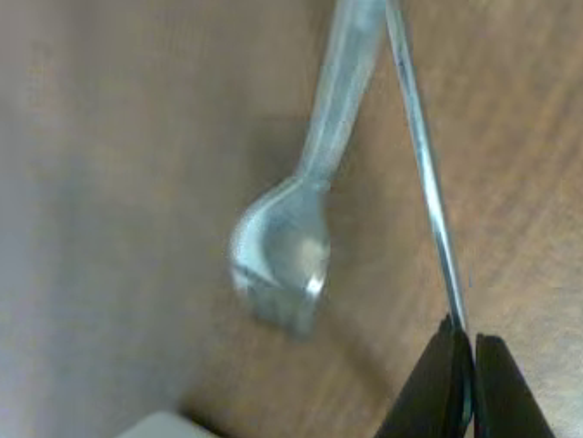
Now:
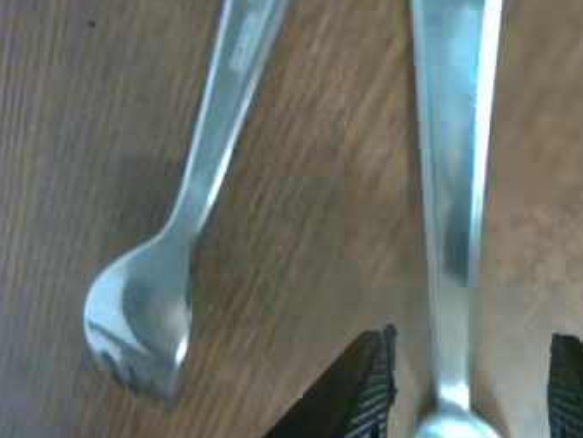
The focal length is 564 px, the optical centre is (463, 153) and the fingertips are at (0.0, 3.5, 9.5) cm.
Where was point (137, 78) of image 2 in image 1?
[271, 41]
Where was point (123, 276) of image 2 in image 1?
[261, 218]
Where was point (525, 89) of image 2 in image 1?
out of view
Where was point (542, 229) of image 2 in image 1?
out of view
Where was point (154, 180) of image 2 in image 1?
[287, 132]
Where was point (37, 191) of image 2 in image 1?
[186, 148]
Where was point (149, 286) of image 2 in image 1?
[285, 226]
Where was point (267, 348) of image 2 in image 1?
[385, 283]
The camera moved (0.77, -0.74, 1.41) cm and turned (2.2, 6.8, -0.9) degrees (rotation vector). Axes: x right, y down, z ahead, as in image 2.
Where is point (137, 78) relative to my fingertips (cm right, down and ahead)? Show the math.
In image 1: (271, 41)
Lens distortion: small
Without the rotation = (271, 41) rotated by (-2.2, -6.8, 0.9) degrees = (196, 55)
Disparity in x = 196 − 137 = 59 px
Pixels from centre = 196 − 463 = -267 px
Depth = (focal length × move right − pixels from centre × move ahead) / disparity = (564 × 0.77 − (-267) × 1.41) / 59 = (434.28 − (-376.47)) / 59 = 810.75 / 59 = 13.7 cm
Right of the camera = (x − centre x) × depth / focal length = (137 − 463) × 13.7 / 564 = -7.9 cm
Down from the camera = (y − centre y) × depth / focal length = (78 − 153) × 13.7 / 564 = -1.8 cm
From the fingertips = (right, down, depth) − fingertips = (-7.9, -1.8, 13.7) − (0.0, 3.5, 9.5) = (-7.9, -5.3, 4.2) cm
Between the fingers? no
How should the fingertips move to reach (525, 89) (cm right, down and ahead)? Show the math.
In image 1: out of view, so can't triangulate
Depth ≈ 10.9 cm
Right of the camera = (x − centre x) × depth / focal length = (525 − 463) × 10.9 / 564 = 1.2 cm
Down from the camera = (y − centre y) × depth / focal length = (89 − 153) × 10.9 / 564 = -1.2 cm
From the fingertips = (right, down, depth) − fingertips = (1.2, -1.2, 10.9) − (0.0, 3.5, 9.5) = (1.2, -4.7, 1.4) cm
Between the fingers? no
